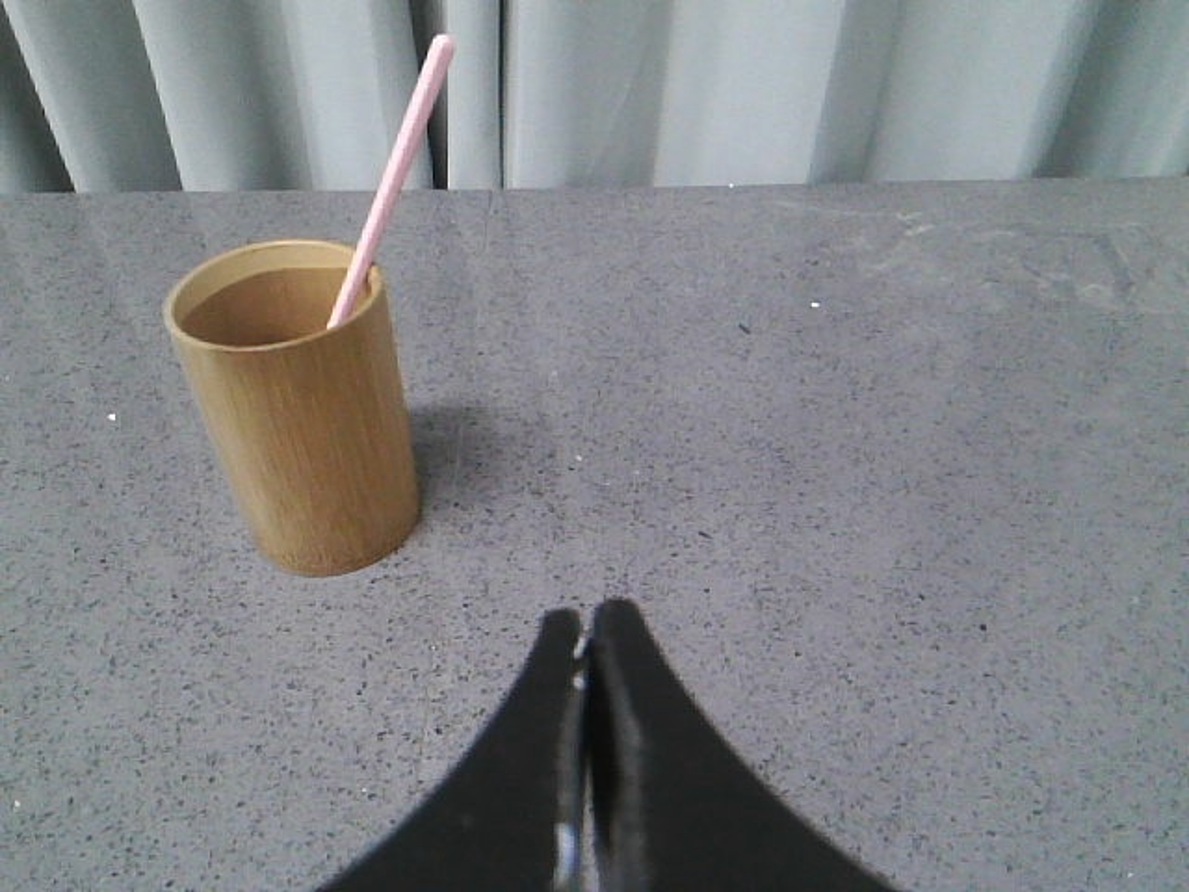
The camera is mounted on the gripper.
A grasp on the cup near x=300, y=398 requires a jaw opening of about 8 centimeters.
